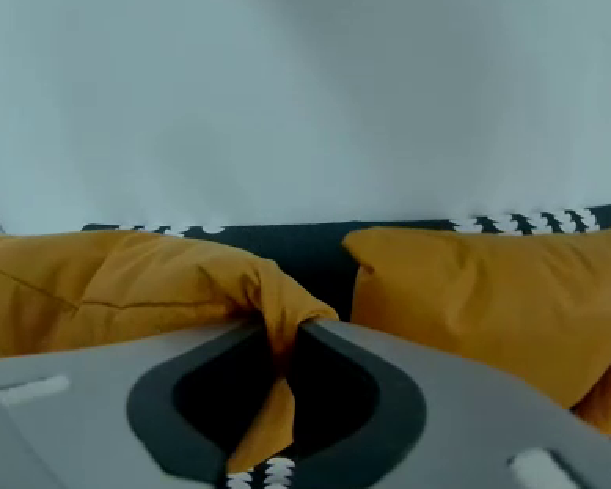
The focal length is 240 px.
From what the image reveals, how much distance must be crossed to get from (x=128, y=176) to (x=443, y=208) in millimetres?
498

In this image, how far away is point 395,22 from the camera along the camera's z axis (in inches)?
6.78

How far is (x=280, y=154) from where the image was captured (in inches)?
11.23

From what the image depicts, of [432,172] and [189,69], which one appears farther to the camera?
[432,172]

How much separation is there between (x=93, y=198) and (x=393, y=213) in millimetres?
548

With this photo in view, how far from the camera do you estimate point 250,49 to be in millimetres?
199

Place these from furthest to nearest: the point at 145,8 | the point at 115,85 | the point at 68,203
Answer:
the point at 68,203, the point at 115,85, the point at 145,8

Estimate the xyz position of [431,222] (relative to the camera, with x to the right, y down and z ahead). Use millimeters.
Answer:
(181, -27, 325)

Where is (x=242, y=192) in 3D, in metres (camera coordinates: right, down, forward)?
(-0.090, -0.073, 0.328)

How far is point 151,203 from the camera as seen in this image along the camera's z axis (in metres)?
0.358

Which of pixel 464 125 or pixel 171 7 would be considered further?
pixel 464 125

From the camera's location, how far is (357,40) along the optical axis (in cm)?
18.8

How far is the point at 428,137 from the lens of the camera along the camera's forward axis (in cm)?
25.5

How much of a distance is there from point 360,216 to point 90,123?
448 millimetres

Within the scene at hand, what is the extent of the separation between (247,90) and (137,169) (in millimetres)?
226

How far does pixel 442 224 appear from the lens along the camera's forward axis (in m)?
0.320

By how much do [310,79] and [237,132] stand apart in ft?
0.363

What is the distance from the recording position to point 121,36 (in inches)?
6.92

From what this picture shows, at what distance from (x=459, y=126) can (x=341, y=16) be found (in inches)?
7.35

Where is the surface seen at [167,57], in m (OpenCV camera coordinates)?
(-0.164, -0.217, 0.201)

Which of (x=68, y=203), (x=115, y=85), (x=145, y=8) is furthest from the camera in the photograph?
(x=68, y=203)

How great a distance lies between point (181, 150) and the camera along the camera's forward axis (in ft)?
0.942
